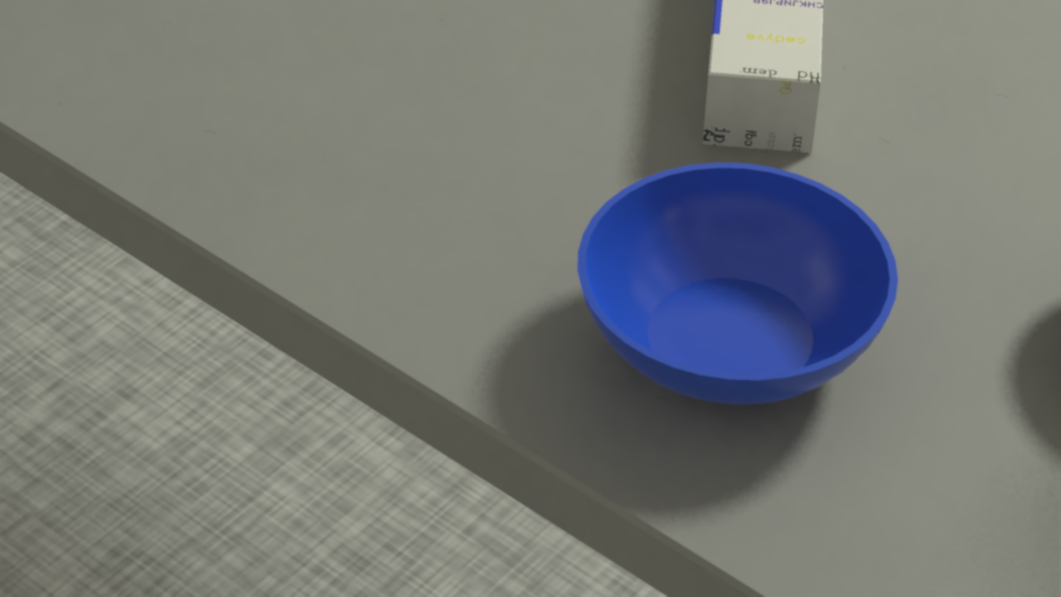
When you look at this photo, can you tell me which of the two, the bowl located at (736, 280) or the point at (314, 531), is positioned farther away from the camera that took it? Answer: The point at (314, 531).
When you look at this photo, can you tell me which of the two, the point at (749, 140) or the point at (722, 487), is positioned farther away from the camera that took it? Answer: The point at (749, 140).
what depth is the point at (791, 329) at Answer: Around 87.6 cm.
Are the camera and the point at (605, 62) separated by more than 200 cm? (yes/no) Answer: No.
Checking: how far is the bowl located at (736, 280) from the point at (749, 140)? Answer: Around 8.4 cm.
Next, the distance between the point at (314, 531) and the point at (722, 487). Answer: Around 102.9 cm.
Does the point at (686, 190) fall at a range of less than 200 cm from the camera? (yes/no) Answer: Yes.
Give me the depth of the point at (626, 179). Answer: Around 94.4 cm.
